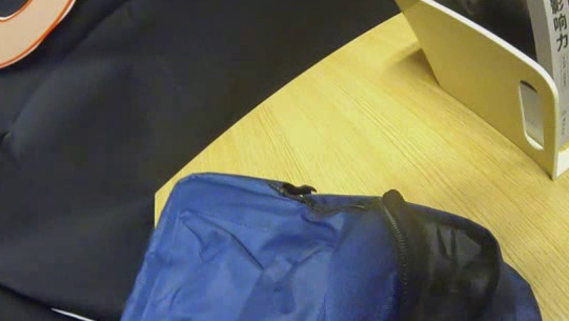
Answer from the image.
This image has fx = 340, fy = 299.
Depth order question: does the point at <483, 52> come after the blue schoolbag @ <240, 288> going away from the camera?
nope
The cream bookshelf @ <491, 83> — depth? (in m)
0.273
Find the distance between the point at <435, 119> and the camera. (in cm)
40.3
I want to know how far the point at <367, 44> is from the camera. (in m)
0.598
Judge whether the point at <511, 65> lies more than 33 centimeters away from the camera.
nope
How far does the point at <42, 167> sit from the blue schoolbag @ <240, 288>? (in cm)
51.4
